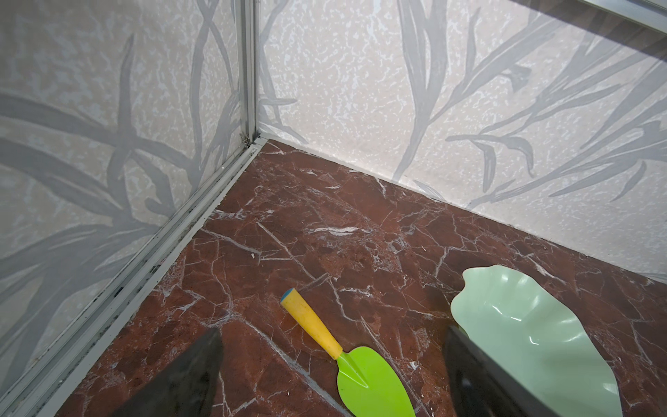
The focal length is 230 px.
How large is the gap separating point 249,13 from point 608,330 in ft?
2.89

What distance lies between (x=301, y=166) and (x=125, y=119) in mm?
307

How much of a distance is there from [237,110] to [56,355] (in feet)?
1.54

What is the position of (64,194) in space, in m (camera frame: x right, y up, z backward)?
(-0.296, 0.013, -0.258)

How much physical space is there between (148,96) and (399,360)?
48.6cm

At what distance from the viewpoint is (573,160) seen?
484 mm

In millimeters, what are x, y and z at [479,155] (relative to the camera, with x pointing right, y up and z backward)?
(329, 108, -524)

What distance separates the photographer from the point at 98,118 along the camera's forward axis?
26.7 centimetres

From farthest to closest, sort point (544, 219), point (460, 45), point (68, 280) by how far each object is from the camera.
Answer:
point (544, 219) → point (460, 45) → point (68, 280)

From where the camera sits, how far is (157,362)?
0.27m

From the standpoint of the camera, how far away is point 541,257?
1.760ft

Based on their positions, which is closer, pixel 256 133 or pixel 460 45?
pixel 460 45

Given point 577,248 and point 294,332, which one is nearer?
point 294,332

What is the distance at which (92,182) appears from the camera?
0.28 metres

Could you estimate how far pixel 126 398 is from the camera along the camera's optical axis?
24.4cm

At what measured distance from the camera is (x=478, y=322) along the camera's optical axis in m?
0.39

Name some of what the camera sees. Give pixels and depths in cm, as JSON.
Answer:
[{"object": "green toy shovel", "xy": [372, 386], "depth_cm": 30.0}]

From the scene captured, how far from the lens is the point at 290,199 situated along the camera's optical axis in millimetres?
467
